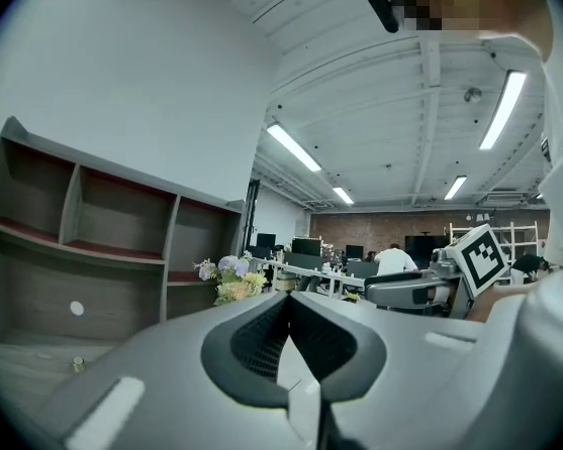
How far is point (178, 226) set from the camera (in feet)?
1.71

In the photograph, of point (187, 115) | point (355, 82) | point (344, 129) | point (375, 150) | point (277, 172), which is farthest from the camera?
point (277, 172)

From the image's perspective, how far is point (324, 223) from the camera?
5376 millimetres

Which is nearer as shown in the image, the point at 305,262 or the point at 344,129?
the point at 344,129

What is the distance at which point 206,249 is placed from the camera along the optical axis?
61.3cm

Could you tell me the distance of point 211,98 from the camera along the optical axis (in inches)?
22.35

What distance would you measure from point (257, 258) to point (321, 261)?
1.58 m

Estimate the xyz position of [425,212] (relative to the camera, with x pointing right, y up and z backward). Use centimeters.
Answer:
(436.0, 33.5, -357.3)

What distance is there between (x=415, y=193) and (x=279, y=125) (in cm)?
374.2

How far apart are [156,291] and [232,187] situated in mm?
548

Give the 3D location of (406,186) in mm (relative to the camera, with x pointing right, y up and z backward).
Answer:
(3195, 967, -3138)

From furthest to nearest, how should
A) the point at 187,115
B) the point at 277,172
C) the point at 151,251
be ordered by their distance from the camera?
the point at 277,172
the point at 187,115
the point at 151,251

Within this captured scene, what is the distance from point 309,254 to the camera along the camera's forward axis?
2.73m

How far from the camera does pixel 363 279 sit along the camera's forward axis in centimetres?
196.6

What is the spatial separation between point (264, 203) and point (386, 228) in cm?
388.4

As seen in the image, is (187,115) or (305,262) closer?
(187,115)

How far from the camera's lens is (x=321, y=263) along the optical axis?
2498 millimetres

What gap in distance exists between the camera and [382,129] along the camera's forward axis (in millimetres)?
1747

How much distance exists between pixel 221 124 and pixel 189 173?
0.30 meters

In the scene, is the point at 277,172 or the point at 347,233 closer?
the point at 277,172

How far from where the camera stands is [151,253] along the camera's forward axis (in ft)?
1.41

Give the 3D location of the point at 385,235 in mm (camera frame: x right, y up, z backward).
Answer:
(3247, -362, -4202)

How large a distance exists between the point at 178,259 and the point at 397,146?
310.9 cm
